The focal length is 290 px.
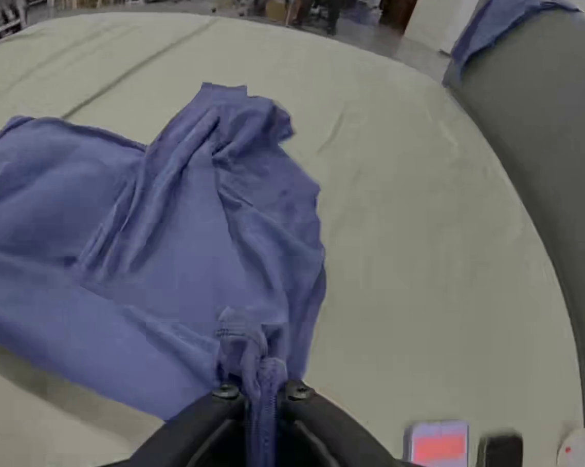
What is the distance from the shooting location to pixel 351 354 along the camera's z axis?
10.10 inches

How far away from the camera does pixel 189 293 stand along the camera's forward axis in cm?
23.8

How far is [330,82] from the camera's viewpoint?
661 millimetres

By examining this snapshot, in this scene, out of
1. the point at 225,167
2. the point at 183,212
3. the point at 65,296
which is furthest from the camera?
the point at 225,167

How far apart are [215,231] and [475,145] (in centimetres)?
73.3

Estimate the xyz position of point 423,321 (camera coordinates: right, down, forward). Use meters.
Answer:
(0.148, 0.095, 0.298)

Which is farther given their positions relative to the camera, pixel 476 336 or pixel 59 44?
pixel 59 44

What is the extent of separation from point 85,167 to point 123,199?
0.08 m

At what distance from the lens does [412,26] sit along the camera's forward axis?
528.4 centimetres

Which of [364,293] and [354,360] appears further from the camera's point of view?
[364,293]

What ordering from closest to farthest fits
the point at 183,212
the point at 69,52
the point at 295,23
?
the point at 183,212 → the point at 69,52 → the point at 295,23

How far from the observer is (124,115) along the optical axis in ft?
1.32

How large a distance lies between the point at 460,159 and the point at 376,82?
0.35 m

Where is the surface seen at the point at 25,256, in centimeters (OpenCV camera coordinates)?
(-26.4, 1.8, 20.8)

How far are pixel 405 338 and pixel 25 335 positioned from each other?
0.36 metres

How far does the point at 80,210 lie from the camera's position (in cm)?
25.6

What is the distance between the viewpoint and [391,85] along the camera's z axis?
788mm

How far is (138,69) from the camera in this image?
0.52 meters

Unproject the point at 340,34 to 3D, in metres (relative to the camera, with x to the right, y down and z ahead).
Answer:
(0.746, -2.860, 3.583)

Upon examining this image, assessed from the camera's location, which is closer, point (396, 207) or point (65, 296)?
point (65, 296)

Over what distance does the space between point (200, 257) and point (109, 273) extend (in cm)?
8.9

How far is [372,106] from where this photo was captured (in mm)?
623

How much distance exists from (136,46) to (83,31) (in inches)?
15.86
